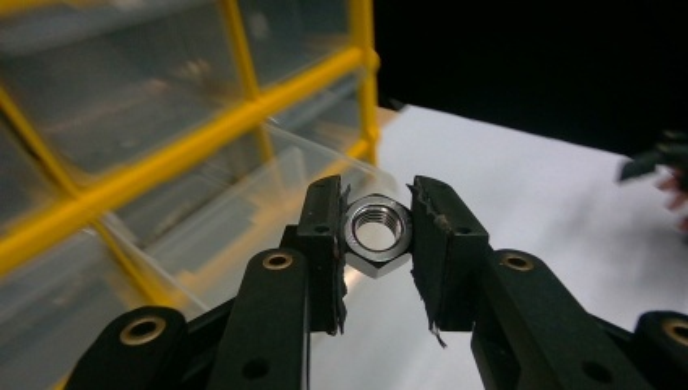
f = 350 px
Depth of point (310,218) from the viewer?
=> 3.4 inches or so.
Does point (281,23) lie farther from the camera than point (117,164)? (yes/no)
=> yes
Find the depth of point (36,267).
=> 6.6 inches from the camera.
How far from the camera would you say point (492,210) is?
=> Close to 17.4 inches.
Point (534,147) and point (601,342): which is further from the camera?
=> Probably point (534,147).
If you measured straight from point (281,23) to point (492,210) with a ruler, what would you get?
=> Estimated: 13.1 inches.
